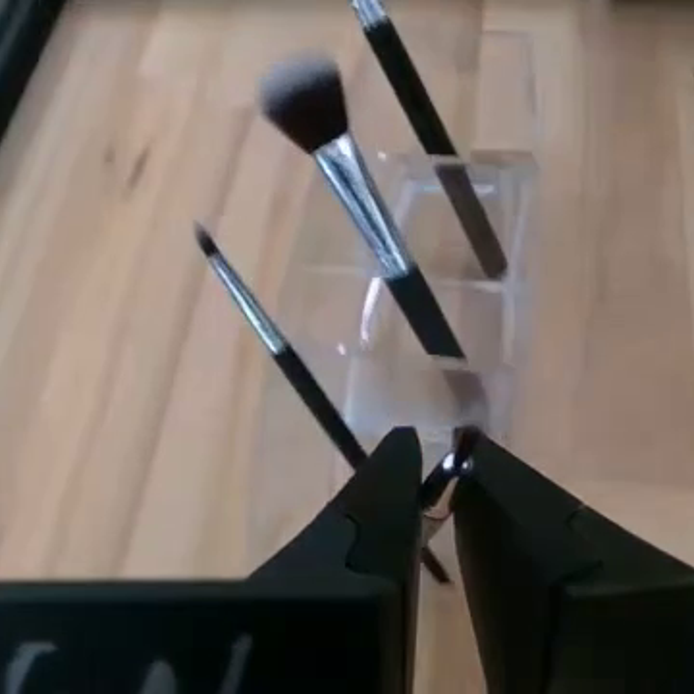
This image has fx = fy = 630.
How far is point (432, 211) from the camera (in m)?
0.269
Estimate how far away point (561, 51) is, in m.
0.302
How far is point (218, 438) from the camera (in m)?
0.242
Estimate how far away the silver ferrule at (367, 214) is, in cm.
18.5
